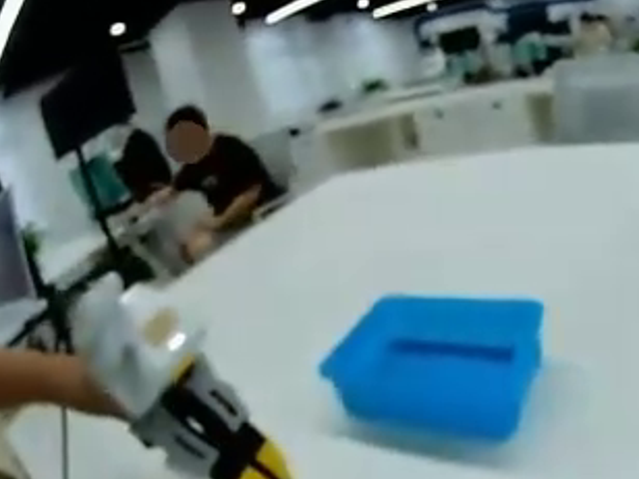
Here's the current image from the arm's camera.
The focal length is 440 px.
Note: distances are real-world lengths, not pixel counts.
Please estimate how far the spot at (420,44) lies from the spot at (505,359). A rough figure will do.
5908 millimetres

Depth to the spot at (505,359), please. A rough figure will do.
363 millimetres

I'd like the distance from the camera to the spot at (276,71). A rough figure will do.
5239 millimetres

Camera-to-spot at (420,44) range? A rough figure will do.
5462 millimetres

In this picture, how far from the camera is the spot at (386,272)? A rough figure will do.
624 millimetres

What's the straight distance from the spot at (494,307) over to the spot at (455,324)? A rough figure will do.
47 millimetres

Pick the farther one: the spot at (503,142) or the spot at (494,307).
the spot at (503,142)

what is distance of the spot at (455,324) to the camera
A rough figure will do.
403 millimetres

